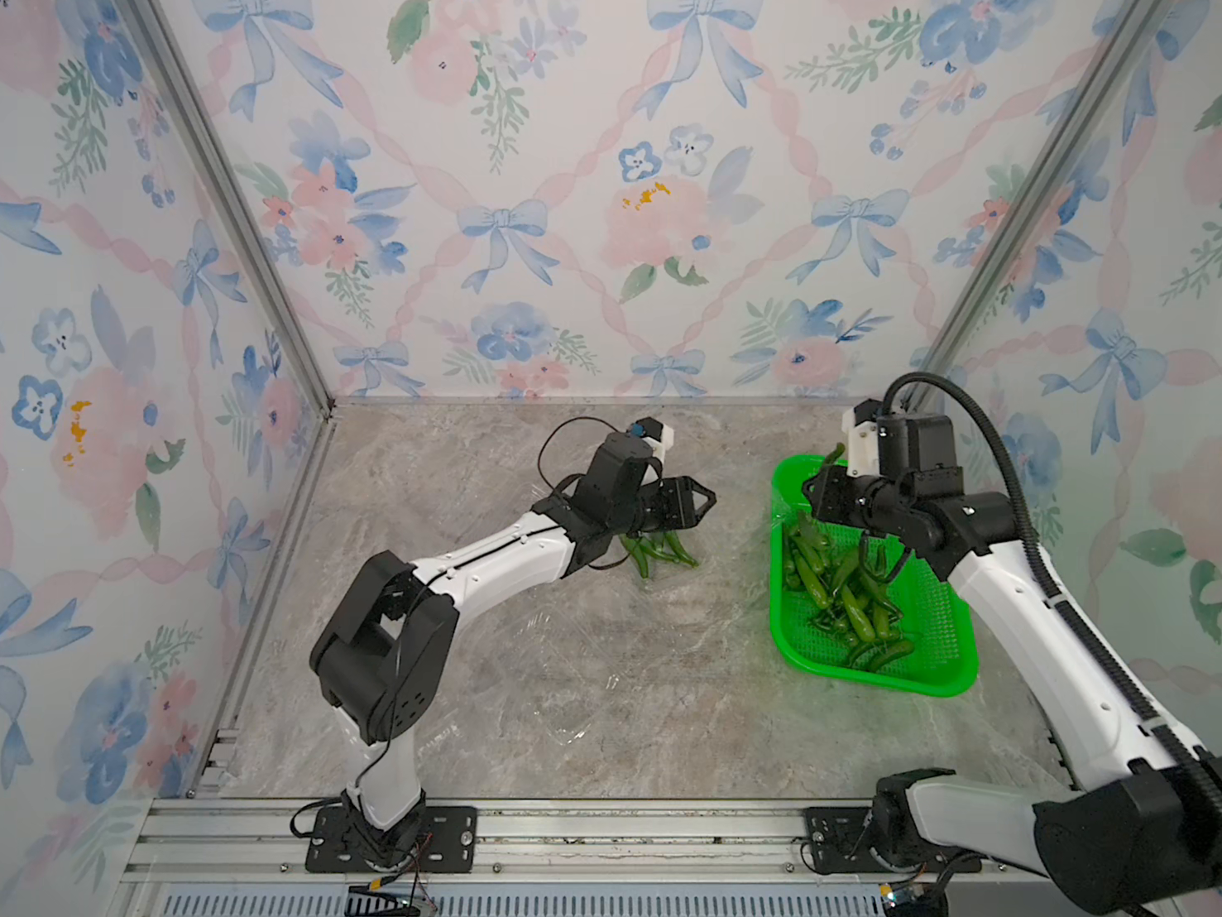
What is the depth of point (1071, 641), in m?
0.456
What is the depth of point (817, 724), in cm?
85.1
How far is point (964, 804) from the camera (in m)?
0.581
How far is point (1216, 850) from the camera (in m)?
0.401
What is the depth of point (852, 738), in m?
0.837
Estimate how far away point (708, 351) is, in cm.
118.3
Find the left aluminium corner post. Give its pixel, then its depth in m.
(154, 5), 0.740 m
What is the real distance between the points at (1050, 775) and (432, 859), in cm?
80.0
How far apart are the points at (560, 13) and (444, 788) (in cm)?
99.3
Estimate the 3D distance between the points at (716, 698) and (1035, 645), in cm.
47.5
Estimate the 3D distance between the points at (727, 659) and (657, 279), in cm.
62.8
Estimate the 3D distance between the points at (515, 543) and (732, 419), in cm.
73.6
